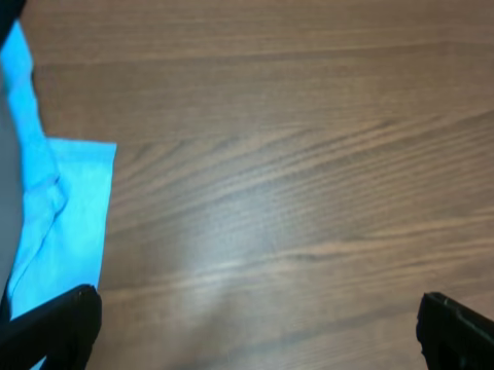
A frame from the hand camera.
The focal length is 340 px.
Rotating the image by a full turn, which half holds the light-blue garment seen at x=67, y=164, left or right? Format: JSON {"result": "left"}
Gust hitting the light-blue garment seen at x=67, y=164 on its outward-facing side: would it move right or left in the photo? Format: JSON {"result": "right"}
